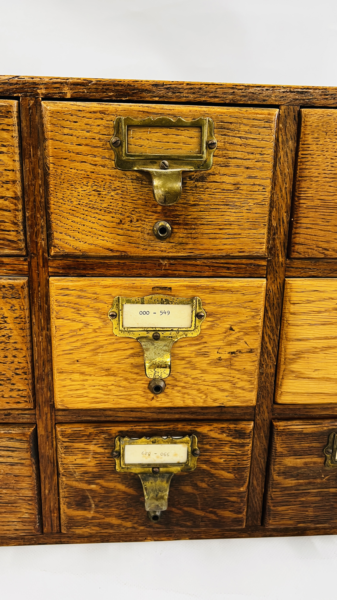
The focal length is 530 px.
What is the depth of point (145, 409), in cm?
40.9
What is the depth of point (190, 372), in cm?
40.2
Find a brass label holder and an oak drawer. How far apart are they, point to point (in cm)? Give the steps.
Brass label holder: pixel (164, 162), depth: about 36.4 cm
Oak drawer: pixel (128, 195), depth: about 37.3 cm
Offset across the image: about 3.3 cm
Depth offset = 37.3 - 36.4 = 0.9 cm
Distance = sqrt(offset across the image^2 + depth offset^2) = sqrt(3.3^2 + 0.9^2) = 3.4 cm
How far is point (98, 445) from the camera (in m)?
0.41
